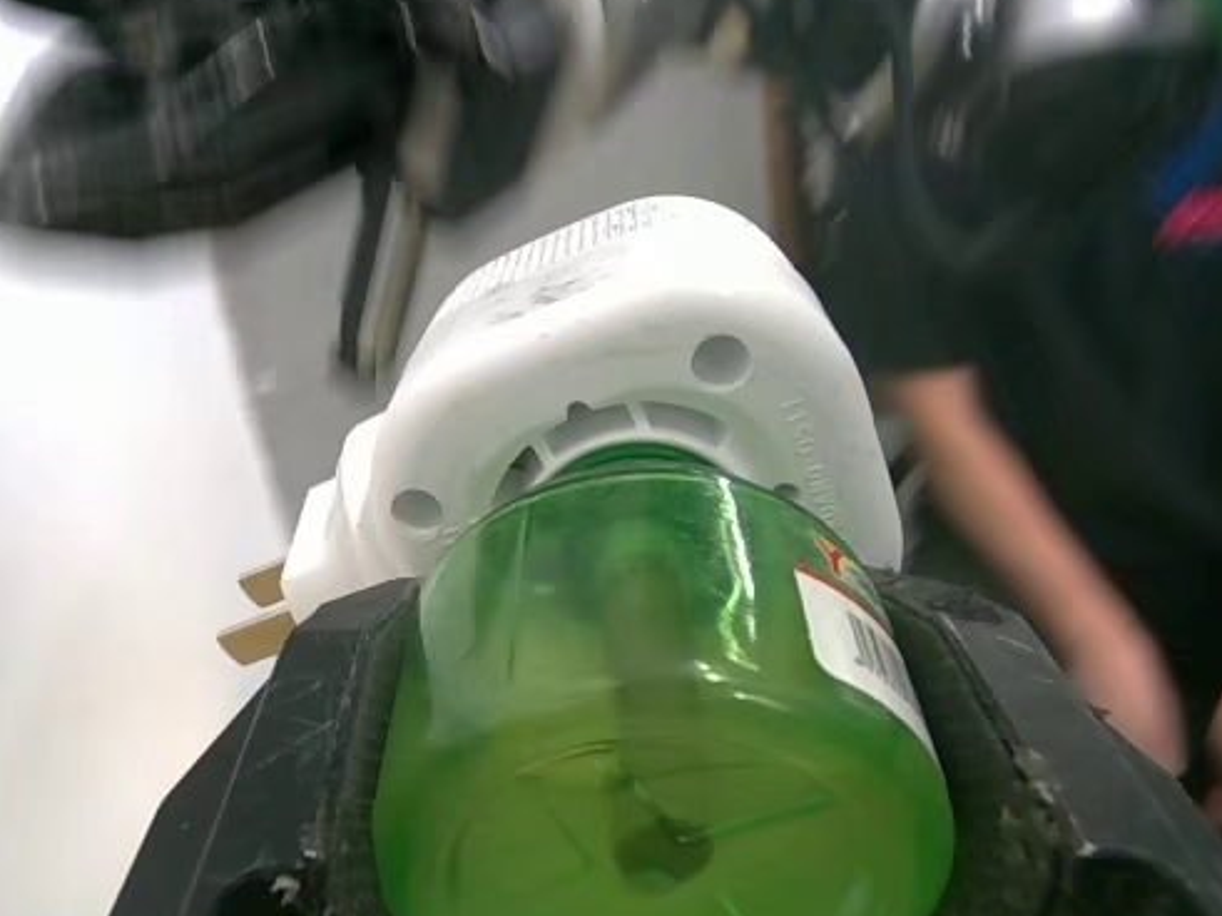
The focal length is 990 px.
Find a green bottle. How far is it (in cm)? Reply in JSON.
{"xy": [663, 807], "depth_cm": 7.3}
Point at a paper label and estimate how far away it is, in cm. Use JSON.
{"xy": [857, 650], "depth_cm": 7.3}
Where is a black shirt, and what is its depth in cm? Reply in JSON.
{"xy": [1133, 354], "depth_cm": 86.3}
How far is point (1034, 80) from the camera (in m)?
0.23
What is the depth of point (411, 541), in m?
0.11
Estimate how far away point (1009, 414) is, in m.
0.89
